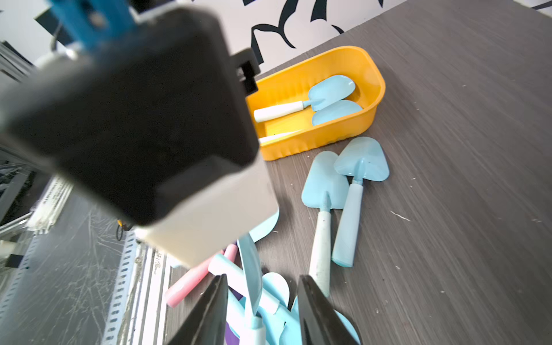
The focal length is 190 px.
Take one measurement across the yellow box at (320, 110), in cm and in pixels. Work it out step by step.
Real size: about 16.2 cm
Endpoints: (305, 60), (330, 143)
Apparent size = sqrt((330 - 305)^2 + (143 - 60)^2) = 87 px
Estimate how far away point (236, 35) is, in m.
0.50
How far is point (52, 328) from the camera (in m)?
0.38
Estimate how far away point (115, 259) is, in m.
0.40
